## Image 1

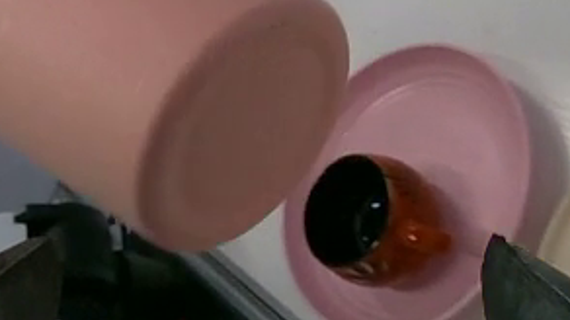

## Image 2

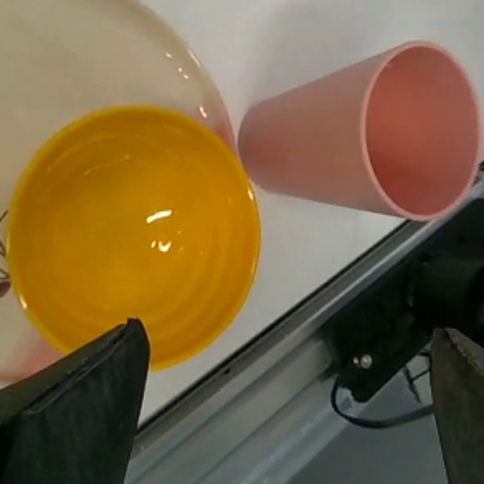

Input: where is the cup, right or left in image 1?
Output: right
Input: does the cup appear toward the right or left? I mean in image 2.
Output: right
